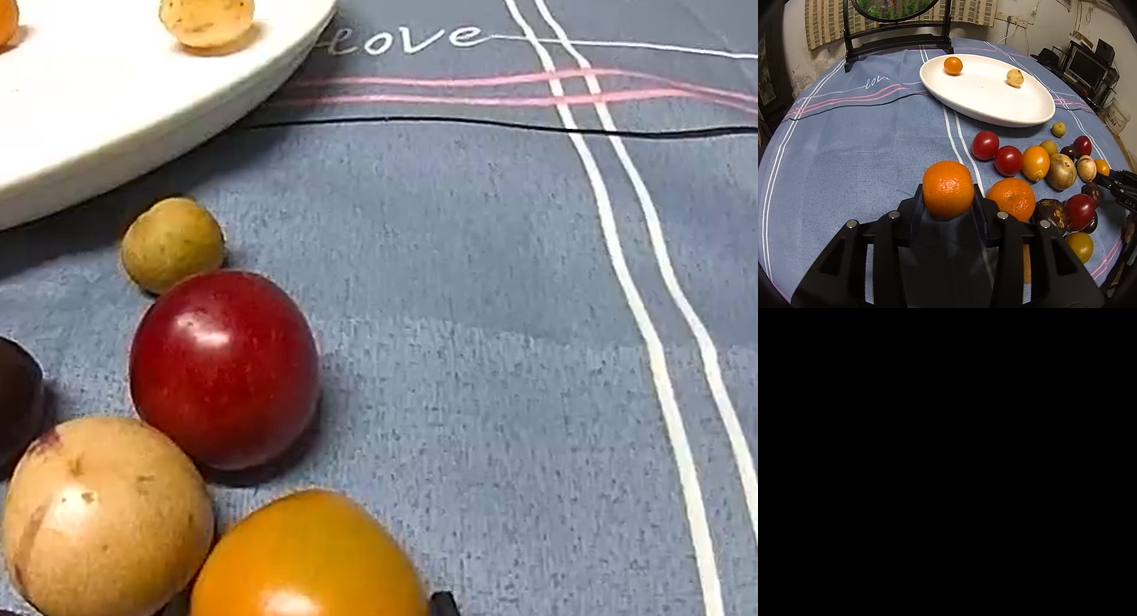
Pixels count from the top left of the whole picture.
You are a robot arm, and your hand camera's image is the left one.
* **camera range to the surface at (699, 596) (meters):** 0.12
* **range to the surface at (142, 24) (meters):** 0.32
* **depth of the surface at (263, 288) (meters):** 0.14
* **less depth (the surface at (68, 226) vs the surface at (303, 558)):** surface at (303, 558)
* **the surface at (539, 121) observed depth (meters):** 0.23
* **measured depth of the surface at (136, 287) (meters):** 0.19
